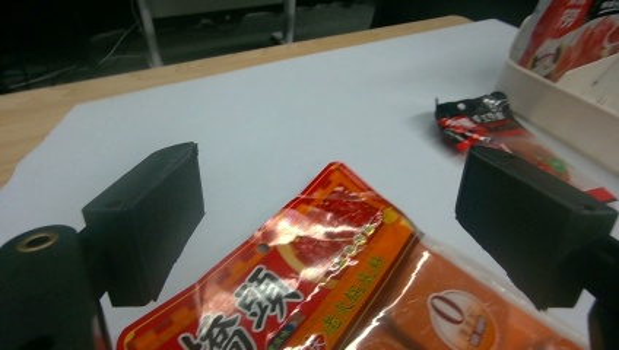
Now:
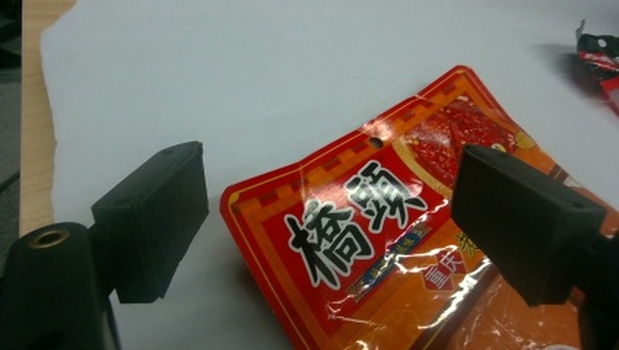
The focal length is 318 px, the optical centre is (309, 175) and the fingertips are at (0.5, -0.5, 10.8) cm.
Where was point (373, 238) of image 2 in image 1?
[256, 337]
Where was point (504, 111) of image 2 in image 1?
[374, 191]
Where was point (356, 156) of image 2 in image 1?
[245, 265]
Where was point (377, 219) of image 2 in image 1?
[259, 319]
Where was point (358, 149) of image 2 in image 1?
[247, 258]
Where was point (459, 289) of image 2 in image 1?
out of view
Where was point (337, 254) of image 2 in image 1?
out of view
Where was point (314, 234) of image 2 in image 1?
[207, 344]
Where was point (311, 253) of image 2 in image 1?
out of view
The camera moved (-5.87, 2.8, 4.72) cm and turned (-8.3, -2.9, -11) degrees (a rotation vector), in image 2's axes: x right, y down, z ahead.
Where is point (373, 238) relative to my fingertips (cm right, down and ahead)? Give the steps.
In image 1: (256, 337)
Lens distortion: small
With the camera's turn undone = (256, 337) rotated by (8.3, 2.9, 11) degrees = (251, 271)
Shift in x = 251 − 373 = -122 px
Pixels from centre = 251 − 309 = -58 px
Depth = (focal length × move right − pixels from centre × move ahead) ÷ shift = (318 × (-5.87) − (-58) × 4.72) ÷ (-122) = (-1866.66 − (-273.76)) ÷ (-122) = -1592.9 ÷ (-122) = 13.1 cm
Right of the camera = (x − centre x) × depth ÷ focal length = (373 − 309) × 13.1 ÷ 318 = 2.6 cm
Down from the camera = (y − centre y) × depth ÷ focal length = (238 − 175) × 13.1 ÷ 318 = 2.6 cm
From the fingertips = (right, down, depth) − fingertips = (2.6, 2.6, 13.1) − (0.5, -0.5, 10.8) = (2.1, 3.1, 2.3) cm
Between the fingers? no
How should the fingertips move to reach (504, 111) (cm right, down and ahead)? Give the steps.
In image 1: (374, 191)
Lens distortion: small
With the camera's turn undone = (374, 191) rotated by (8.3, 2.9, 11) degrees = (391, 159)
Shift in x = 391 − 504 = -113 px
Pixels from centre = 391 − 309 = 82 px
Depth = (focal length × move right − pixels from centre × move ahead) ÷ shift = (318 × (-5.87) − 82 × 4.72) ÷ (-113) = (-1866.66 − 387.04) ÷ (-113) = -2253.7 ÷ (-113) = 19.9 cm
Right of the camera ≈ 12.3 cm
Down from the camera ≈ -4.1 cm
From the fingertips = (right, down, depth) − fingertips = (12.3, -4.1, 19.9) − (0.5, -0.5, 10.8) = (11.8, -3.6, 9.1) cm
Between the fingers? no
